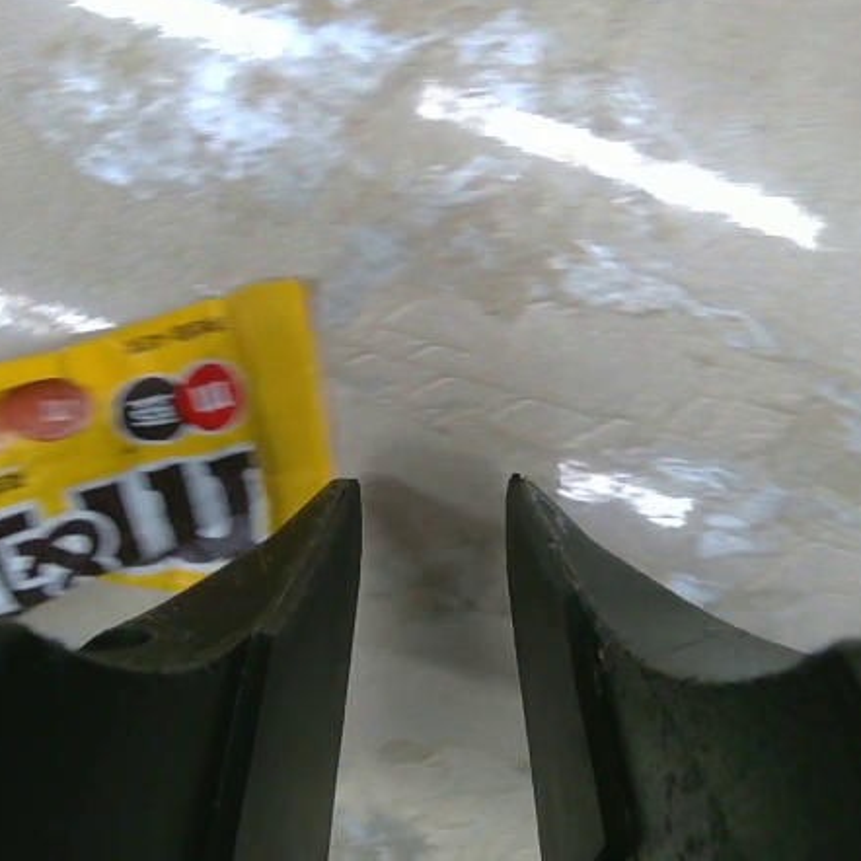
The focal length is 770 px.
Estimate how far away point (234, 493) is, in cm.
14.3
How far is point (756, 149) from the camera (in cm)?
14.4
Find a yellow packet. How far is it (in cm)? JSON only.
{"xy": [139, 452], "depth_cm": 13.4}
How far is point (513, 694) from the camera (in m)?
0.171
